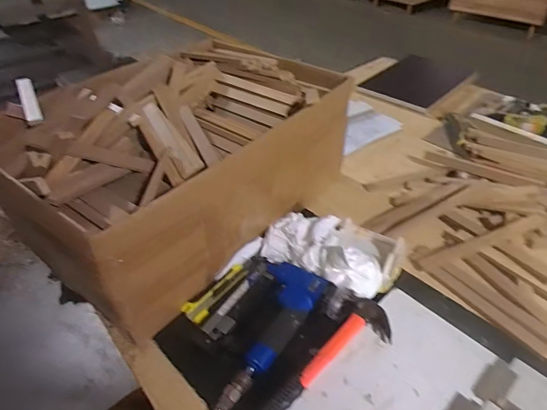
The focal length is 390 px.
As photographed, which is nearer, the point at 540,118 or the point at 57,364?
the point at 540,118

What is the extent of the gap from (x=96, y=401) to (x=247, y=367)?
0.998 metres

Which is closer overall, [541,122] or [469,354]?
[469,354]

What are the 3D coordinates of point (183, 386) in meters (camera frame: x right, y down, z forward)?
(-0.119, 0.240, 0.522)

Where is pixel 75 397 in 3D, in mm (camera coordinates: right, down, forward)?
(-653, 635, 1299)

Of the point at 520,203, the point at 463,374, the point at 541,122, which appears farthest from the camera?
the point at 541,122

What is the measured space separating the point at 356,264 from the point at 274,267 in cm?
12.8

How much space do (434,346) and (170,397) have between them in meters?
0.363

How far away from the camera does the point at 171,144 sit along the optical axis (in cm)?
63.1

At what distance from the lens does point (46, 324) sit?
4.676 ft

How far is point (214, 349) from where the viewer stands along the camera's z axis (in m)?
0.551

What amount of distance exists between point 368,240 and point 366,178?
20.4cm

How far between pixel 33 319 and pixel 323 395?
132.7 cm

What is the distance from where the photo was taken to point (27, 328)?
1411mm

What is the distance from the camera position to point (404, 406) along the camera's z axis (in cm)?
49.1

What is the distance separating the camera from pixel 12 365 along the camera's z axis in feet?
4.453

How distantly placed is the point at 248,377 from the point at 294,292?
0.142 m

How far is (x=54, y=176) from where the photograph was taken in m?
0.528

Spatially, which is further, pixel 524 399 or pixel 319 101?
pixel 319 101

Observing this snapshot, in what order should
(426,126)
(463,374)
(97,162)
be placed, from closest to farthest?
1. (463,374)
2. (97,162)
3. (426,126)

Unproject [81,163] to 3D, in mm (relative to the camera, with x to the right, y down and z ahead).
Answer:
(-280, -60, 576)

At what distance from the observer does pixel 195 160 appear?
0.613 meters

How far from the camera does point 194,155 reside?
62.5 cm
